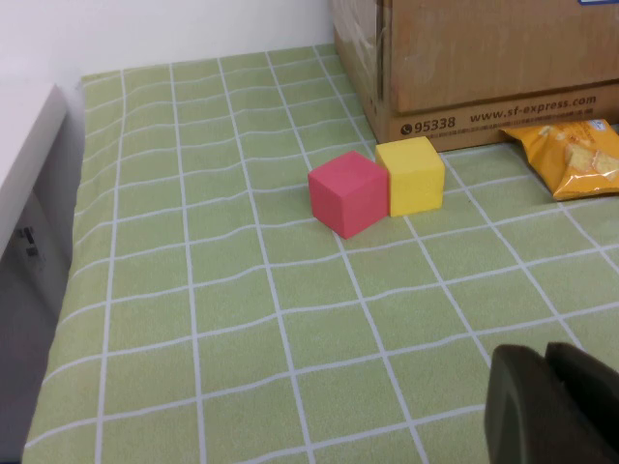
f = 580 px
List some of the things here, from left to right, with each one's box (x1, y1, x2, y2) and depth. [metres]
1. red cube: [309, 151, 389, 239], 0.353 m
2. brown cardboard box: [331, 0, 619, 150], 0.390 m
3. yellow cube: [376, 137, 445, 217], 0.364 m
4. orange snack bag: [504, 120, 619, 200], 0.374 m

